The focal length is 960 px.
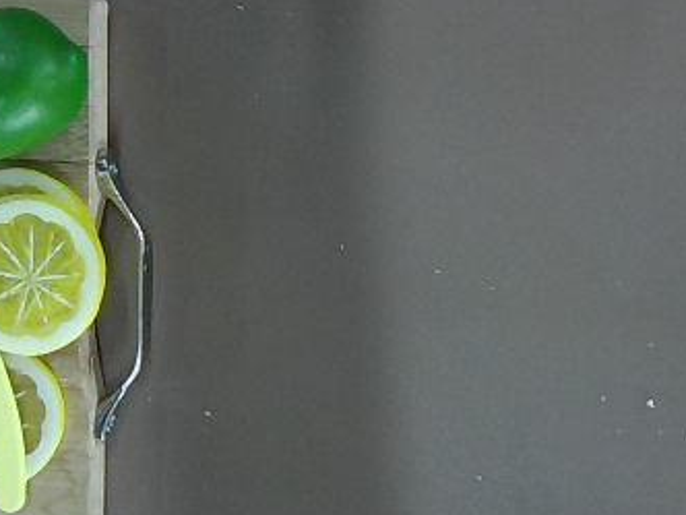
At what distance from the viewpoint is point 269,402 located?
395 mm

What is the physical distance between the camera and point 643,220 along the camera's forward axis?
0.36m

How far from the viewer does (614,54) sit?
1.150 feet

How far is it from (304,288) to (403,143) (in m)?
0.07

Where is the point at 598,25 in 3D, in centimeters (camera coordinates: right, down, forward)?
(9.6, -8.7, 34.9)

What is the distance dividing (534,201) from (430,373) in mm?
80

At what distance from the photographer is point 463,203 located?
1.211 feet

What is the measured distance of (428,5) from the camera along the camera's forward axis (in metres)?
0.36

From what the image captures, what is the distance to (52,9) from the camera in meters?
0.36

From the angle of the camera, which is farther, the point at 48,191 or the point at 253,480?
the point at 253,480

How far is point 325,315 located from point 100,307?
9.2 cm

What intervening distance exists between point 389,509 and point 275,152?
151mm

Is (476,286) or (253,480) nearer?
(476,286)

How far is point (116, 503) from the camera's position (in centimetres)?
41.2

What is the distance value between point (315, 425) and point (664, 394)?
0.455ft

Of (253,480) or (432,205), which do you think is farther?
(253,480)

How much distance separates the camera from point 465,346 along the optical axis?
0.38 metres

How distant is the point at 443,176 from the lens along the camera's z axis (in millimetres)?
368

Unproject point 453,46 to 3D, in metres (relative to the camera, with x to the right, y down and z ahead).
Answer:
(0.042, -0.081, 0.359)

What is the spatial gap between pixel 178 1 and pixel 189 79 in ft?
0.10

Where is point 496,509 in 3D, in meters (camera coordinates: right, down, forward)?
(0.062, 0.100, 0.389)
